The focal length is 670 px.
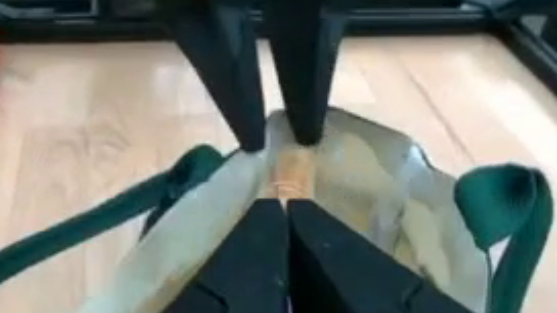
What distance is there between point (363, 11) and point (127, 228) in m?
0.353

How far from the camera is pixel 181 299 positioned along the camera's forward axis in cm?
7.1

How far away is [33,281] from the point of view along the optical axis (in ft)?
1.205

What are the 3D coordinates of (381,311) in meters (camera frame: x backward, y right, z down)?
(-0.069, 0.010, 0.016)

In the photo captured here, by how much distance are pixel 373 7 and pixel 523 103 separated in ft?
0.589

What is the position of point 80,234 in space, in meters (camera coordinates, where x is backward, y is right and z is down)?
(-0.383, -0.117, 0.046)

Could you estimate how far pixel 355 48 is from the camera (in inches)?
24.69

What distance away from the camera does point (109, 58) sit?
563mm

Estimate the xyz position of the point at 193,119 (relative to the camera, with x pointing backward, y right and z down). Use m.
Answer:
(-0.505, -0.066, -0.029)

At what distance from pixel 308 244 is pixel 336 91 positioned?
48.3cm

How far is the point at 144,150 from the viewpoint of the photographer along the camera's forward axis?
46.9 cm

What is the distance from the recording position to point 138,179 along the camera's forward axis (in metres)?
0.444

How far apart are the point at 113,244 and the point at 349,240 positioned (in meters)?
0.328

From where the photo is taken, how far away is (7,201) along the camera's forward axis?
414 millimetres

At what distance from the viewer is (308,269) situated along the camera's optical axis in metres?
0.087

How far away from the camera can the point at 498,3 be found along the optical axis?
66.7 centimetres

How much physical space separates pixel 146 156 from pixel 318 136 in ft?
0.750
